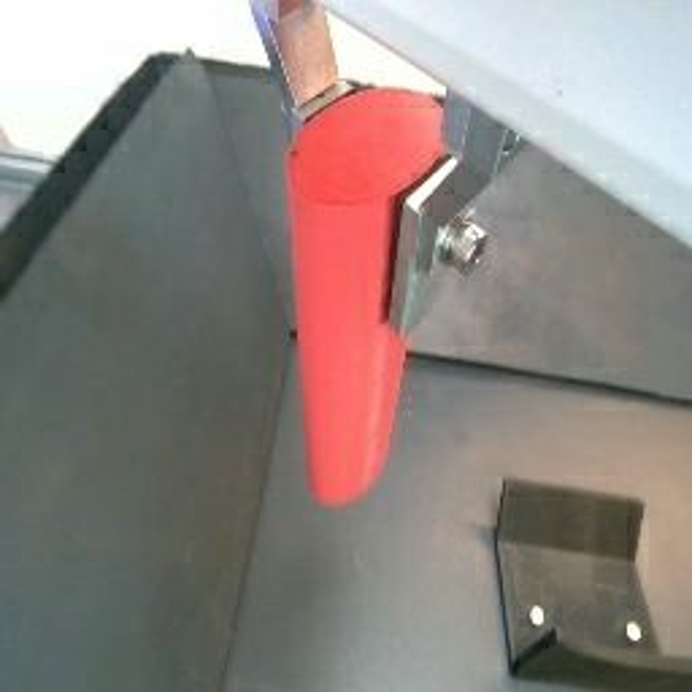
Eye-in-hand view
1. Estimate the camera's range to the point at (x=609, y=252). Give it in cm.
44.7cm
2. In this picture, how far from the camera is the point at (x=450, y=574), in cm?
34.8cm
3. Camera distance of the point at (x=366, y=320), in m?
0.155m
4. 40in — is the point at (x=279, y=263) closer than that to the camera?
yes
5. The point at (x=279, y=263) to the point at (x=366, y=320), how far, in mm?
316mm
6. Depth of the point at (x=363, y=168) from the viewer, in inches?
5.2in
